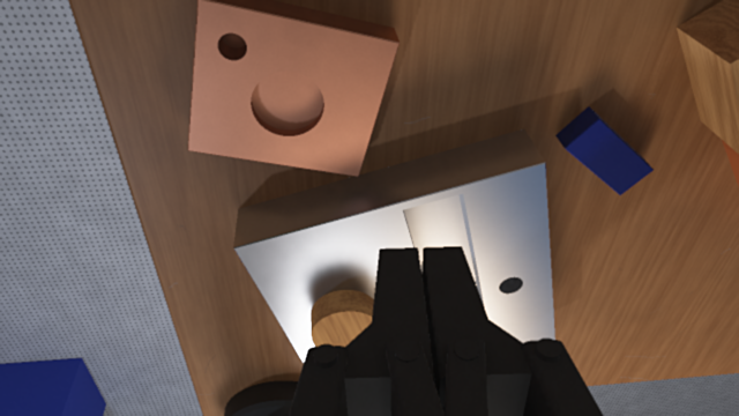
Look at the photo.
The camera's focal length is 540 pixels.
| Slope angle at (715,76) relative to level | 90 deg |
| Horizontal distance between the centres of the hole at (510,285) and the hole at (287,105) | 17 cm |
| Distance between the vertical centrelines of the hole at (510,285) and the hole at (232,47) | 21 cm |
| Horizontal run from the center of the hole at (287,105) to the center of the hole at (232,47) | 4 cm |
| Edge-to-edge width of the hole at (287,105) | 3 cm |
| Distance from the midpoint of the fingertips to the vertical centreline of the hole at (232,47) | 6 cm |
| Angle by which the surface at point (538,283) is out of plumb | 90 deg |
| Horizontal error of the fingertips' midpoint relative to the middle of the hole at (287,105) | 4 cm |
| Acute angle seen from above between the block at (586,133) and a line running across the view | 40 deg |
